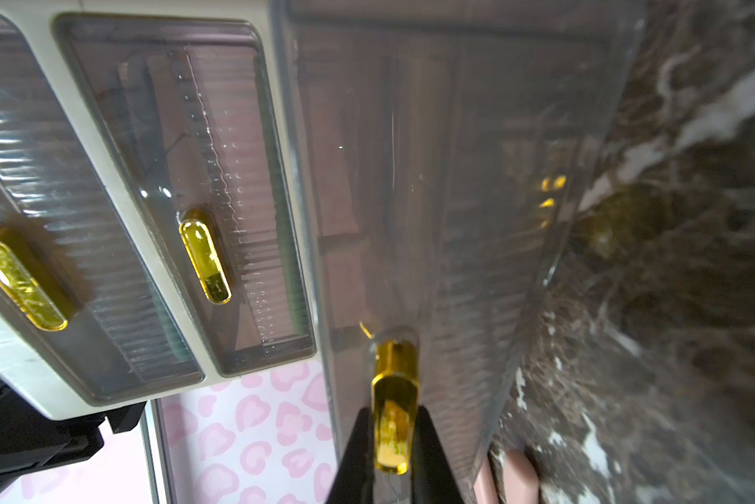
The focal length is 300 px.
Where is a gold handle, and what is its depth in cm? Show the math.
Location: (195, 233)
Edge pixels: (190, 210), (217, 303)
Size in pixels = √((217 - 190)² + (303 - 210)²) = 97 px
Real size ≈ 4.9 cm
Depth = focal length · real size / size in pixels = 300 · 4.9 / 97 = 15.2 cm
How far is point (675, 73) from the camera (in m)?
0.065
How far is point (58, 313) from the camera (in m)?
0.145
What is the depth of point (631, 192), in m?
0.077
